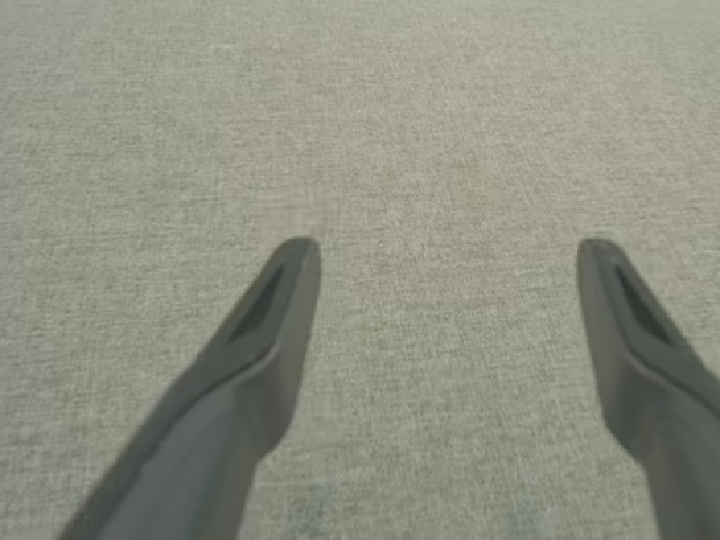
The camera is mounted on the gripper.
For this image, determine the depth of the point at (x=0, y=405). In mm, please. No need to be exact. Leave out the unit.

159

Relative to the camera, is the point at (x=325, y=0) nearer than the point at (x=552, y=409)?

no

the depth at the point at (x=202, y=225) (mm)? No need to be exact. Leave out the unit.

199

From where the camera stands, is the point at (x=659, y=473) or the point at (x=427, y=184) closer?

point at (x=659, y=473)

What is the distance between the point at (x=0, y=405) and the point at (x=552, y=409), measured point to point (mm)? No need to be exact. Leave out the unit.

131

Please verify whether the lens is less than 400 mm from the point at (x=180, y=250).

yes

